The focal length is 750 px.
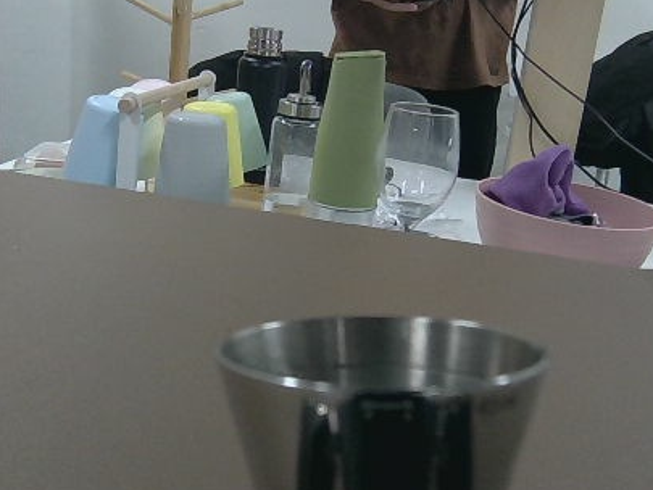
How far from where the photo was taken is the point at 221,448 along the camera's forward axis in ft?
1.034

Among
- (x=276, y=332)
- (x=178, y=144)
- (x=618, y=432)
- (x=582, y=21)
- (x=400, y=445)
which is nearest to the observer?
(x=400, y=445)

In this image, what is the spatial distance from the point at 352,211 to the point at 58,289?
348 millimetres

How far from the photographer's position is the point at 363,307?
0.469 metres

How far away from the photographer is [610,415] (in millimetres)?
378

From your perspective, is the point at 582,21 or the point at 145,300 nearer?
the point at 145,300

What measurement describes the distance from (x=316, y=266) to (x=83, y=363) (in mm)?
197

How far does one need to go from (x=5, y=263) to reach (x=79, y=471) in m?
0.220

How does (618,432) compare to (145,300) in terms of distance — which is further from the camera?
(145,300)

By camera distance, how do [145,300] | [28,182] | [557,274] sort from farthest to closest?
1. [28,182]
2. [557,274]
3. [145,300]

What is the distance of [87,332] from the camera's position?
15.61 inches

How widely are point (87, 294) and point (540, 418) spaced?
10.24 inches

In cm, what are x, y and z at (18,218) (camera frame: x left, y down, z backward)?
(22.8, -2.0, -54.9)

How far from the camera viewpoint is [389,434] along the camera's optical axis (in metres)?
0.141

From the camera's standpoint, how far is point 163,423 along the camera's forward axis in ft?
1.075

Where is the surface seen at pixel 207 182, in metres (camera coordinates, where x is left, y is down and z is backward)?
(0.113, -0.059, -0.702)

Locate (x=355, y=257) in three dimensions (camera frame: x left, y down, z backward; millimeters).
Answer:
(-21, 9, -552)

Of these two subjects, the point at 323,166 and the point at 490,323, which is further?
the point at 323,166

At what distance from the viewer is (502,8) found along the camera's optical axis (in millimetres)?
1481

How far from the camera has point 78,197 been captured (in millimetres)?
611

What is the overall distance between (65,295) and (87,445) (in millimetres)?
149

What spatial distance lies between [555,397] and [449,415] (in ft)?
0.850

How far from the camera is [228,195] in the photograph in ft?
2.397
